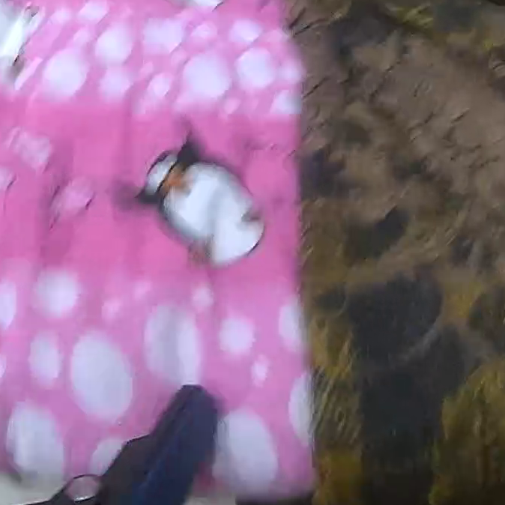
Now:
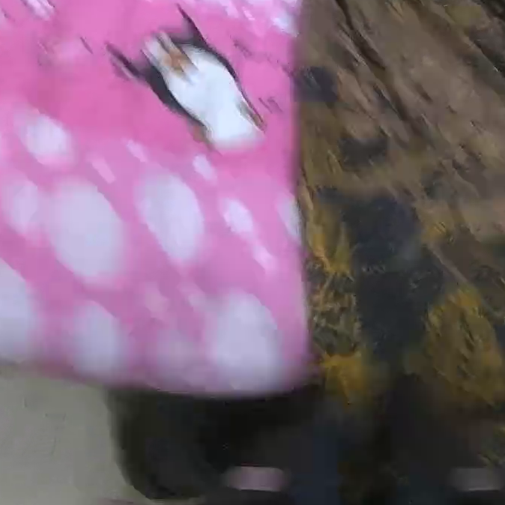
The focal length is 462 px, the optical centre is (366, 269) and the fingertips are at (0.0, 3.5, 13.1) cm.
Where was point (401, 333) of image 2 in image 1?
[413, 429]
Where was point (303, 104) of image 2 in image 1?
[307, 197]
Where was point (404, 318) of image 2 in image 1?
[418, 413]
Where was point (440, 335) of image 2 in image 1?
[455, 424]
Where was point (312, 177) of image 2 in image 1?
[314, 278]
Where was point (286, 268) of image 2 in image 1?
[288, 381]
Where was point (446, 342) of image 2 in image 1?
[464, 431]
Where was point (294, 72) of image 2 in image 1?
[298, 161]
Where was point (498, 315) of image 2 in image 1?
out of view
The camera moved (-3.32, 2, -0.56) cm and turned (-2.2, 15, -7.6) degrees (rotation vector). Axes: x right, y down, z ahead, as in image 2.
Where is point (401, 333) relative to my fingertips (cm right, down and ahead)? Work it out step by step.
In image 1: (413, 429)
Lens distortion: small
Corrected for the turn = (413, 429) rotated by (2.2, -15, 7.6) degrees = (271, 408)
Disparity in x = 271 - 401 = -130 px
Pixels from centre = 271 - 366 = -95 px
Depth = (focal length * move right - pixels from centre * move ahead) / disparity = (462 * (-3.32) - (-95) * (-0.56)) / (-130) = (-1533.84 - 53.2) / (-130) = -1587.04 / (-130) = 12.2 cm
Right of the camera = (x - centre x) * depth / focal length = (401 - 366) * 12.2 / 462 = 0.9 cm
Down from the camera = (y - centre y) * depth / focal length = (333 - 269) * 12.2 / 462 = 1.7 cm
Offset = (right, down, depth) - fingertips = (0.9, 1.7, 12.2) - (0.0, 3.5, 13.1) = (0.9, -1.8, -0.9) cm
Would closing now pinch that exact spot? no
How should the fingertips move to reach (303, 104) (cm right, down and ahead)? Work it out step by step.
In image 1: (307, 197)
Lens distortion: small
Corrected for the turn = (307, 197) rotated by (2.2, -15, 7.6) degrees = (189, 157)
Disparity in x = 189 - 303 = -114 px
Pixels from centre = 189 - 366 = -177 px
Depth = (focal length * move right - pixels from centre * move ahead) / disparity = (462 * (-3.32) - (-177) * (-0.56)) / (-114) = (-1533.84 - 99.12) / (-114) = -1632.96 / (-114) = 14.3 cm
Right of the camera ≈ -2.0 cm
Down from the camera ≈ -5.4 cm
Offset = (right, down, depth) - fingertips = (-2.0, -5.4, 14.3) - (0.0, 3.5, 13.1) = (-2.0, -8.9, 1.2) cm
Would closing now pinch that exact spot? no
